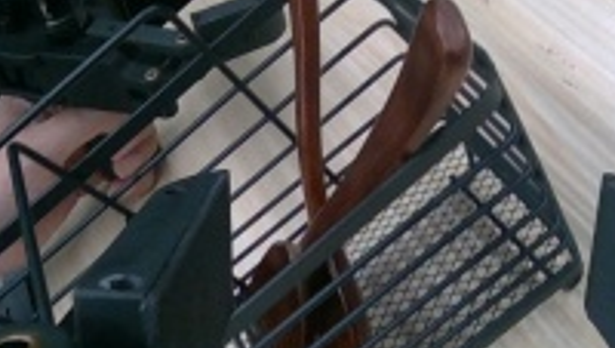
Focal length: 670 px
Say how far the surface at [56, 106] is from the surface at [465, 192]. About 7.3 inches.
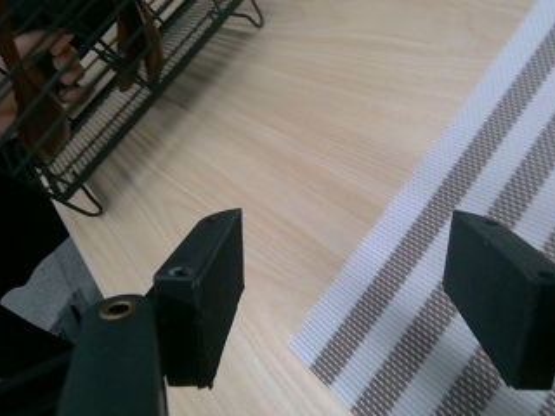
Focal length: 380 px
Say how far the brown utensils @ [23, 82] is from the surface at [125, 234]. About 4.6 inches.
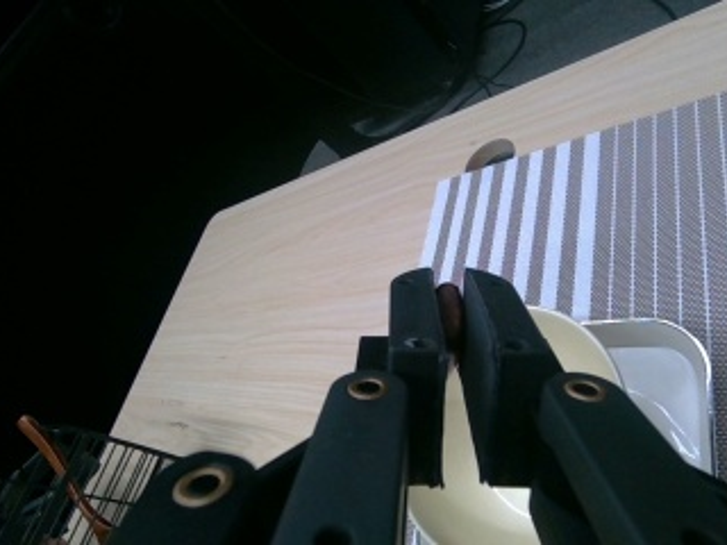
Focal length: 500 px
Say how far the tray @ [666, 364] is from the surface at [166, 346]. About 25.1 inches.
